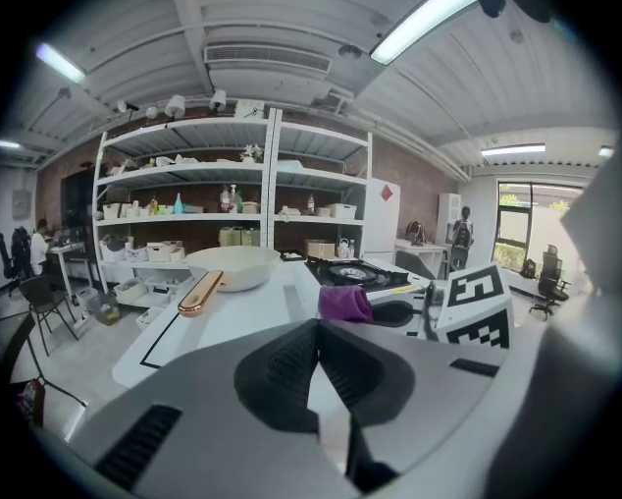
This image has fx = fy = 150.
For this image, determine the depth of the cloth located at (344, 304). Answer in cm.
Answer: About 18.3 centimetres.
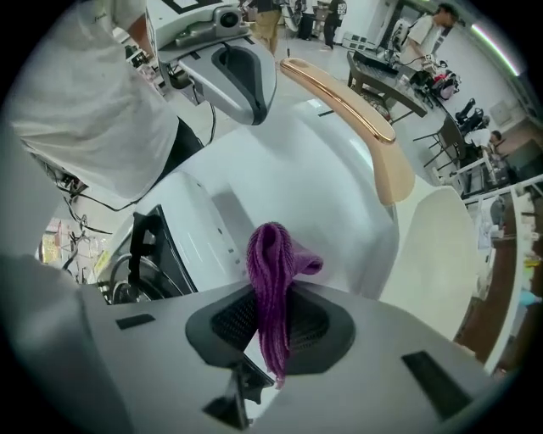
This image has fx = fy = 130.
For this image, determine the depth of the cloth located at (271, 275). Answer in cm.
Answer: About 8.6 centimetres.
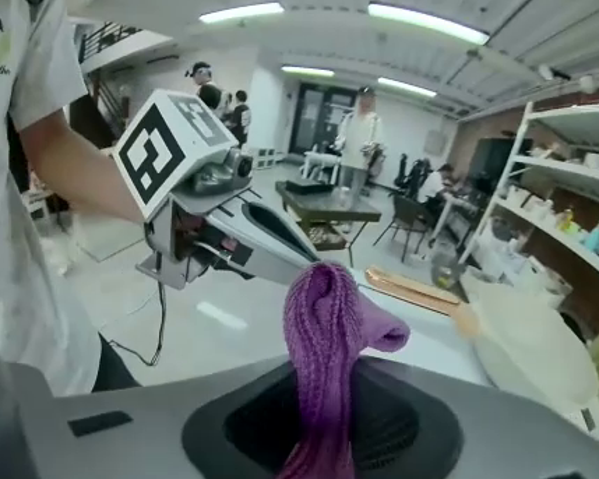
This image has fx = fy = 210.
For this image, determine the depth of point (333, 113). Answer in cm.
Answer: About 520.6 centimetres.
